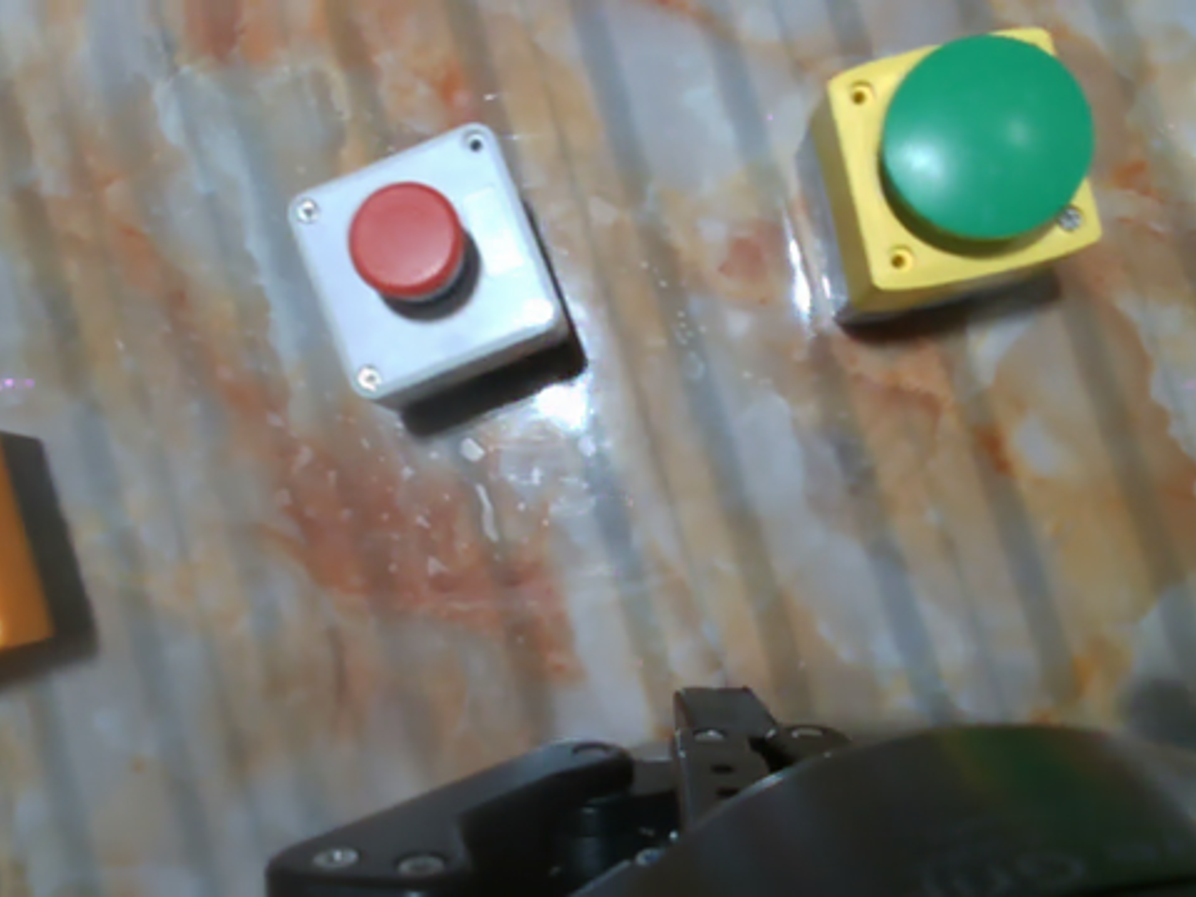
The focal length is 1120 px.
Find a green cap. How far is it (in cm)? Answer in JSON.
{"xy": [987, 120], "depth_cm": 32.8}
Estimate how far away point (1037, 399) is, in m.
0.407
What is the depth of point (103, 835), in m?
0.426
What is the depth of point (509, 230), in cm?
35.7
